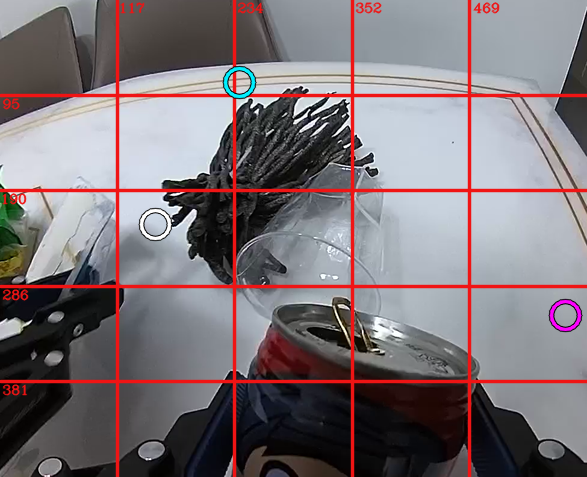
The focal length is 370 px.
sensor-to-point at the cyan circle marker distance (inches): 15.4
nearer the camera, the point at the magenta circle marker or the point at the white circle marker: point at the magenta circle marker
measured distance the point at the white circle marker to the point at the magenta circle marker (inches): 10.9
